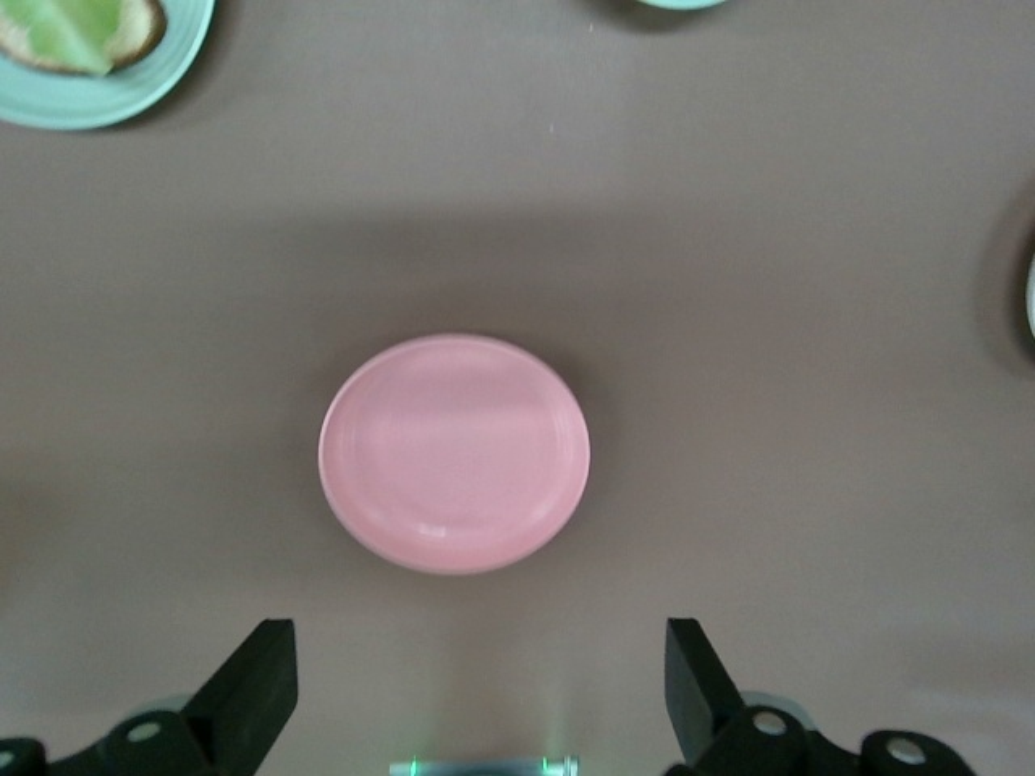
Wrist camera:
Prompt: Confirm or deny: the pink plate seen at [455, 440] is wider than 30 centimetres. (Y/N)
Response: N

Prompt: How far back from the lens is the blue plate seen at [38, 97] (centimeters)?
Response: 35.7

